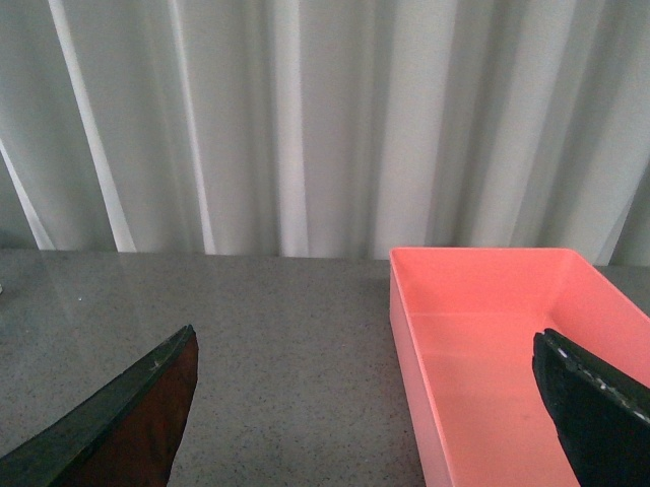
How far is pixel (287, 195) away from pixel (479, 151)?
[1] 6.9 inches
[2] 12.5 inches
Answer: 2
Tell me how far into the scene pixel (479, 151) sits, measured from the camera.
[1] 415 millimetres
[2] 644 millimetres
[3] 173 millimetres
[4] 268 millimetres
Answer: 2
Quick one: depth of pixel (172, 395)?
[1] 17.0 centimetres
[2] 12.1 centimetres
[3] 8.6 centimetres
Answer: 3
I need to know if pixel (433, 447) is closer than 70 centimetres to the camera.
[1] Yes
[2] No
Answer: 1
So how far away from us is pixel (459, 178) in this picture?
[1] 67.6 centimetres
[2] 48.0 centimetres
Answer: 1
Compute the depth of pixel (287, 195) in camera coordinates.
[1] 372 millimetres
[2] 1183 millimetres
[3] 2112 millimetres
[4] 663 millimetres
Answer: 4
